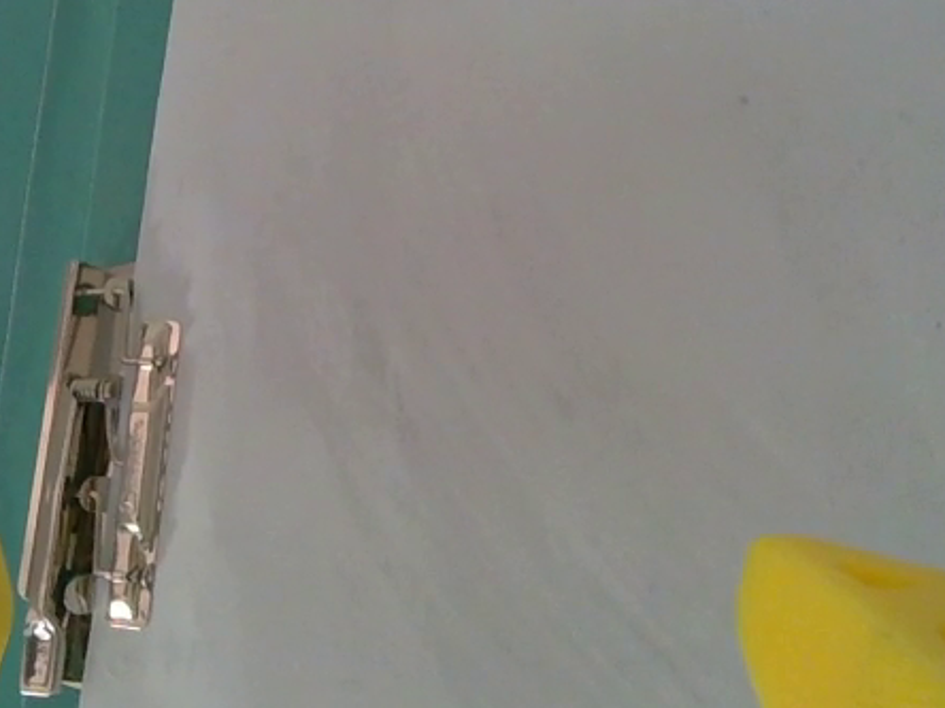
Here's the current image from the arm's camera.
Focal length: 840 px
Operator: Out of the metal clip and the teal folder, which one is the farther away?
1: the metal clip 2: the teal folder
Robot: 2: the teal folder
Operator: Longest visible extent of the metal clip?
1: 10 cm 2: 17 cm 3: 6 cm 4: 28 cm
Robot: 1: 10 cm
